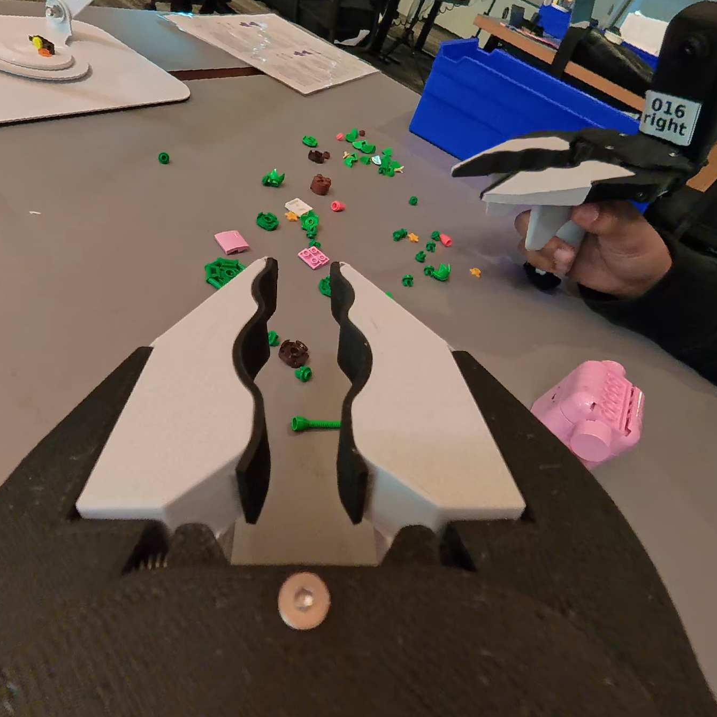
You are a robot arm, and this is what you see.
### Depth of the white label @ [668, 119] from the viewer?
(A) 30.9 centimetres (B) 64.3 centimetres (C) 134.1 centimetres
(A) 30.9 centimetres

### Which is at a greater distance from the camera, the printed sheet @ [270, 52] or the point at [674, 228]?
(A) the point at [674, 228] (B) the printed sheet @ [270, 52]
(A) the point at [674, 228]

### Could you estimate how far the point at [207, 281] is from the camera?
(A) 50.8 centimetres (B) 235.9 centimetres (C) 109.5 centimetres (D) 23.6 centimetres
(D) 23.6 centimetres

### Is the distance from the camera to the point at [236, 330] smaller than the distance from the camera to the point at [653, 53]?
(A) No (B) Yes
(B) Yes

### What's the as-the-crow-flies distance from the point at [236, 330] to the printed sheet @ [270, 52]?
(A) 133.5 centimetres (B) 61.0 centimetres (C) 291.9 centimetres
(B) 61.0 centimetres

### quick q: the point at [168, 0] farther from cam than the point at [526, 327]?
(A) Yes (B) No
(A) Yes

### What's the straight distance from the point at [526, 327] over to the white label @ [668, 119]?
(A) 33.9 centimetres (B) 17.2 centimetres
(B) 17.2 centimetres

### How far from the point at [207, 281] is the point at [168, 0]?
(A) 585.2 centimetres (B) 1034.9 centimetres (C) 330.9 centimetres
(C) 330.9 centimetres

